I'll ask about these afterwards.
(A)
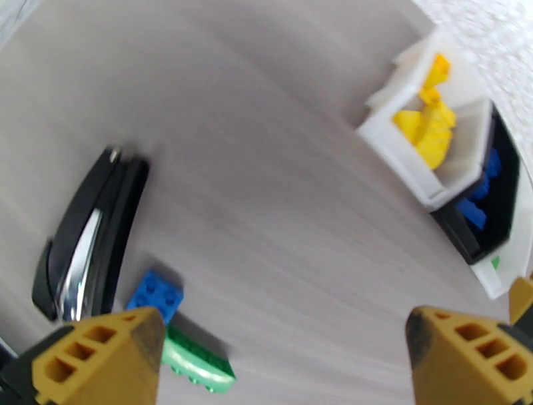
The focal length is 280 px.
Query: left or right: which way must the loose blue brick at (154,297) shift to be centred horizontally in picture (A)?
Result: right
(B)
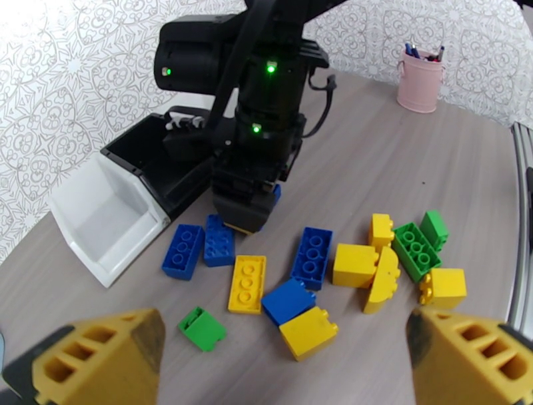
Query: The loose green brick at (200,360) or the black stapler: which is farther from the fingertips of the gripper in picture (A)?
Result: the black stapler
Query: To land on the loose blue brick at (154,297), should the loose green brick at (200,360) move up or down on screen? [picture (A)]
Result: up
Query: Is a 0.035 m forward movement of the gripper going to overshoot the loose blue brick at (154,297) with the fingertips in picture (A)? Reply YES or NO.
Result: NO
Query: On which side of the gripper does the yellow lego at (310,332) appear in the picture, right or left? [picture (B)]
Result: right
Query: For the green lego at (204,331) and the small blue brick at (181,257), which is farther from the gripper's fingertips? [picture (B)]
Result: the small blue brick
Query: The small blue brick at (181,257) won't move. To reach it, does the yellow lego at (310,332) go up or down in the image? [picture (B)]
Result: up
